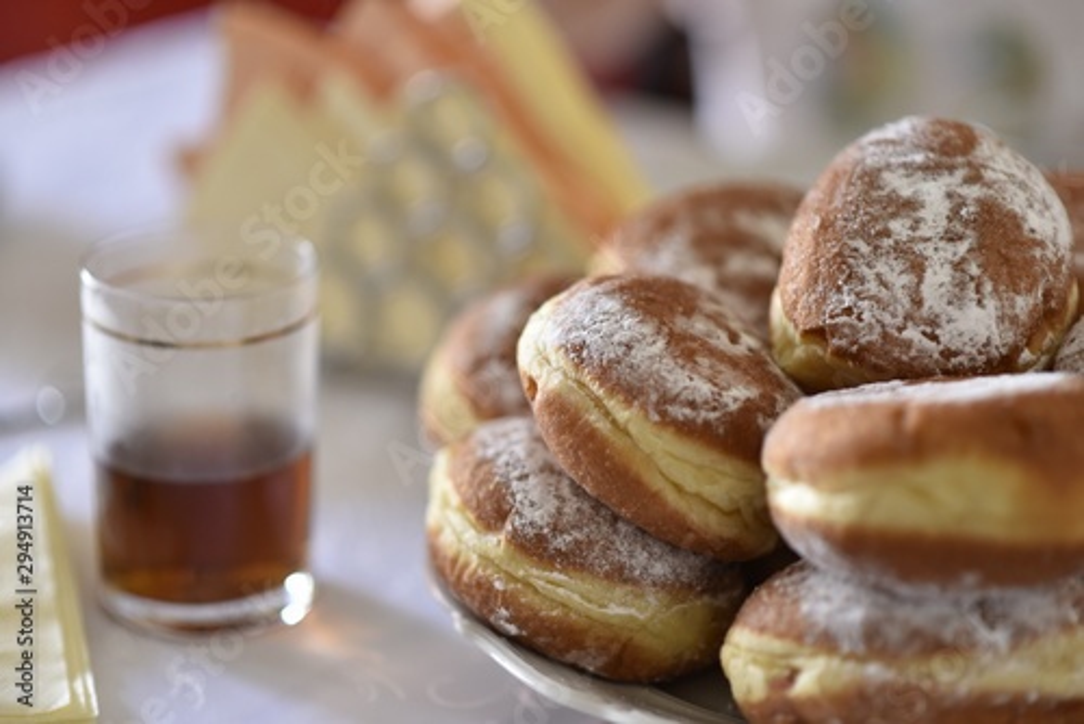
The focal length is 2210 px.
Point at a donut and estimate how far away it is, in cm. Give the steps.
Position in the image: (569, 564)
Endpoints: (432, 475), (716, 660)
Size in the image = sqrt((716 - 432)^2 + (660 - 475)^2) = 339 px
Actual size: about 8.0 cm
Distance from the camera = focal length * actual size / size in the image = 2210 * 8.0 / 339 = 52.2 cm
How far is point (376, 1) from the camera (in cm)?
76.4
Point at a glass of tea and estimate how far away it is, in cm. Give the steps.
Position in the image: (202, 425)
Endpoints: (198, 235), (207, 629)
Size in the image = sqrt((207 - 198)^2 + (629 - 235)^2) = 394 px
Actual size: about 10.6 cm
Distance from the camera = focal length * actual size / size in the image = 2210 * 10.6 / 394 = 59.5 cm
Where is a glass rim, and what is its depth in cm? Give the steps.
Position in the image: (198, 287)
Endpoints: (81, 287), (317, 287)
Size in the image = 317 - 81 = 236 px
Actual size: about 6.6 cm
Distance from the camera = focal length * actual size / size in the image = 2210 * 6.6 / 236 = 61.8 cm
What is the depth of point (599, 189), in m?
0.781
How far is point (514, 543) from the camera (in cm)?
52.6
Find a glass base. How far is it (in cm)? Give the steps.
Position in the image: (213, 614)
Endpoints: (111, 614), (311, 603)
Size in the image = sqrt((311 - 111)^2 + (614 - 603)^2) = 200 px
Actual size: about 5.4 cm
Distance from the camera = focal length * actual size / size in the image = 2210 * 5.4 / 200 = 59.7 cm
